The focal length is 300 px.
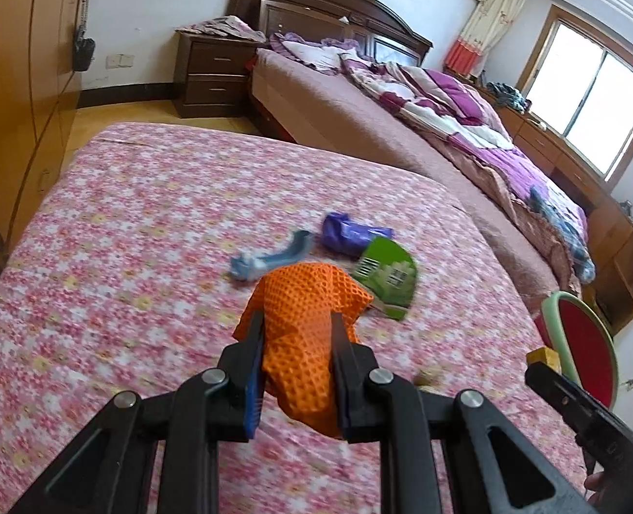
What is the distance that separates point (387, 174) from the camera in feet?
1.44

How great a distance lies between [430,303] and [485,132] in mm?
1698

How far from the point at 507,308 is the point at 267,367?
0.34 m

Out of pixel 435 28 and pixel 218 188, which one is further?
pixel 435 28

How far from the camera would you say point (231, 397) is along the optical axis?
71 millimetres

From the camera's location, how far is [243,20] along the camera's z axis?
4.787ft

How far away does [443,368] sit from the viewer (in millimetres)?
226

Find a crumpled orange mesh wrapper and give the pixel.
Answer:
[305,311]

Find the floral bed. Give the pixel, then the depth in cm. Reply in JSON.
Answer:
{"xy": [135, 239], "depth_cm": 21.3}

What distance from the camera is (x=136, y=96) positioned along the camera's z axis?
1.46 m

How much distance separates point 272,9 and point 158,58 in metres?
0.80

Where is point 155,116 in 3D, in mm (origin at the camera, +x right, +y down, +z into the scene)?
(-944, -825, 1430)

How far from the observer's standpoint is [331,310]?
0.11 m

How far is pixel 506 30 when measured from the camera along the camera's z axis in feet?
7.32

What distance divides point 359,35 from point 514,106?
1801 mm

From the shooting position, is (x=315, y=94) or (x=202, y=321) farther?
(x=315, y=94)

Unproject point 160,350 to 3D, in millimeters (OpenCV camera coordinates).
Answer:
(-98, 60, 164)

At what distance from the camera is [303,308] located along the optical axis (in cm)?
10.5
